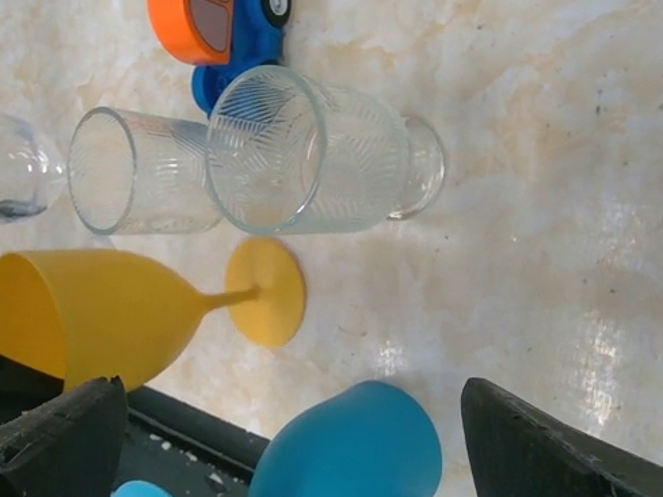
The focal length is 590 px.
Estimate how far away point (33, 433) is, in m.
0.10
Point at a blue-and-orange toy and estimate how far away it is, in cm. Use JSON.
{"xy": [217, 16], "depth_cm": 33.5}
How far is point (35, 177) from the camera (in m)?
0.37
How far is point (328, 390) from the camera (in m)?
0.38
